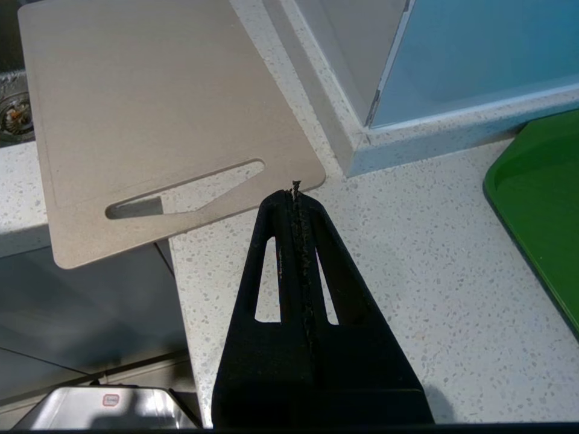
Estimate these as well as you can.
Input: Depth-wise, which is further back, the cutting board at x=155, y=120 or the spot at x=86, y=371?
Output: the spot at x=86, y=371
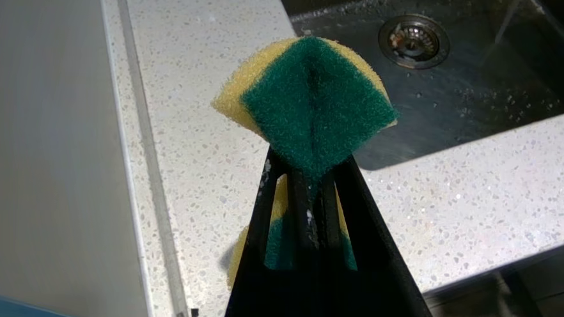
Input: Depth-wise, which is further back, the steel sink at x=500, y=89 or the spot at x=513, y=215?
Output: the steel sink at x=500, y=89
